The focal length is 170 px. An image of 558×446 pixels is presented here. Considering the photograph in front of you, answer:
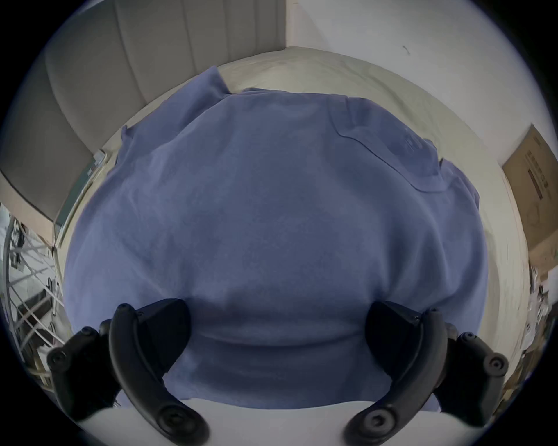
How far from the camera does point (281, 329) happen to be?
7.5 centimetres

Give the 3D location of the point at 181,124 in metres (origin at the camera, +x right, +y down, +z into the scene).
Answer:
(-0.115, -0.117, 0.149)

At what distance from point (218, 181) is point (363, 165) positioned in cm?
10.9

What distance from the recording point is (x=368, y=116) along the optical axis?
0.14m

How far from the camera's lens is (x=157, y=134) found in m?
0.15

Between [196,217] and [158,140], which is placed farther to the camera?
[158,140]

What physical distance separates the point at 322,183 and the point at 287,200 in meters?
0.03

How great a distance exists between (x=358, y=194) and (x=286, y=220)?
55mm

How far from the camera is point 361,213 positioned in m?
0.10

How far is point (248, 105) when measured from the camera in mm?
143

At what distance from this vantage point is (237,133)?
12.7 cm

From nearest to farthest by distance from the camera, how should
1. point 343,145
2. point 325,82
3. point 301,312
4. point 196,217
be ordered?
point 301,312 < point 196,217 < point 343,145 < point 325,82

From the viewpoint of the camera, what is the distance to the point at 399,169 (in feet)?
0.38

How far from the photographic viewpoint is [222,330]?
2.93 inches

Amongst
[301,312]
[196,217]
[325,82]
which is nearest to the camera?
[301,312]

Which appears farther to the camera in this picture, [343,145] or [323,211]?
[343,145]

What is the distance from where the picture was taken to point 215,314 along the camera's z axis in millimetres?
77

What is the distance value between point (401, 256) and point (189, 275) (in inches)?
5.16

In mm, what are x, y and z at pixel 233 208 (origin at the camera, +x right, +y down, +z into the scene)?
(-29, -10, 101)

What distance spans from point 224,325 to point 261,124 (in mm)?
154

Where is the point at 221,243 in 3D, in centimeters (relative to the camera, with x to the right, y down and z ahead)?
(-3.4, 1.2, 9.2)

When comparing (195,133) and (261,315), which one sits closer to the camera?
(261,315)

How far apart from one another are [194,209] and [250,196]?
0.04 m
